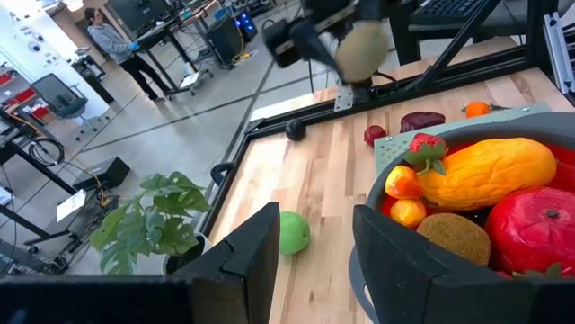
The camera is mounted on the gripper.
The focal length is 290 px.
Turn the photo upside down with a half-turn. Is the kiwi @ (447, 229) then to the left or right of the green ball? left
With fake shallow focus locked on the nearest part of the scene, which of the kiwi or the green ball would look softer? the green ball
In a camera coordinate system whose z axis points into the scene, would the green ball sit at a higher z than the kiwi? yes
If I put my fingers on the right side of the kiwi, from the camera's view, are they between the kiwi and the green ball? no
